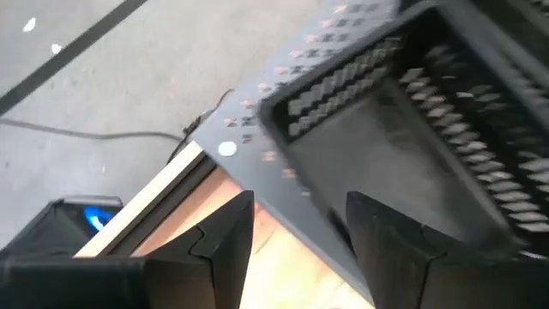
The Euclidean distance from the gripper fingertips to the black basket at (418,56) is 11.0 cm.
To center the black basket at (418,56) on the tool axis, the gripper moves 6.8 cm to the right and 5.6 cm up.
